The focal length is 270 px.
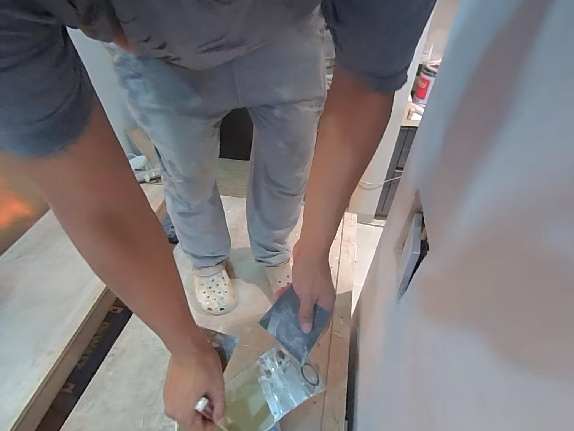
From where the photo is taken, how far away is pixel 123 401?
676 millimetres

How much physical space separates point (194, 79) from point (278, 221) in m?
0.422

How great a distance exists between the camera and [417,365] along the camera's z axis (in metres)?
0.330

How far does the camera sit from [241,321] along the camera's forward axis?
802 millimetres

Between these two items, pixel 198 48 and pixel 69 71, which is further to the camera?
pixel 198 48

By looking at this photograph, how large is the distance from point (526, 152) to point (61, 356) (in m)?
1.341

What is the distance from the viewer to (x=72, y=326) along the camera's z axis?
100.5cm

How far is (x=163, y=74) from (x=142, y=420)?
30.21 inches

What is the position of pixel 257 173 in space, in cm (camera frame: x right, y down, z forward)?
(-7.8, -11.2, 71.5)

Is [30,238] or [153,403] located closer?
[153,403]

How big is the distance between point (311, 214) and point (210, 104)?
29.1cm

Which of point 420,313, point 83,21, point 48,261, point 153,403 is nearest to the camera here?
point 83,21

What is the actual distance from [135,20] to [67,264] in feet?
4.940

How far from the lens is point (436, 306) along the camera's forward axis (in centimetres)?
30.8

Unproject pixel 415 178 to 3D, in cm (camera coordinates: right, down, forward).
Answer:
(21.4, -6.2, 44.9)

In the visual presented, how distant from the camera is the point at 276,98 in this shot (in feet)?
1.731

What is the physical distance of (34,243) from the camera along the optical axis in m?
1.335

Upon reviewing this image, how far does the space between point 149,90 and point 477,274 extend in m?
0.535

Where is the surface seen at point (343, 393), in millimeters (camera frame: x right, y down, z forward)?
(143, 452, 683)

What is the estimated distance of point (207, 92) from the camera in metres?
0.492

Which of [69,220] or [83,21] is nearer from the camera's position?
[83,21]

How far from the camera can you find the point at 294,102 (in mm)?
538

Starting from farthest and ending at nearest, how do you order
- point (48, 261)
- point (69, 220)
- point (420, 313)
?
point (48, 261)
point (420, 313)
point (69, 220)
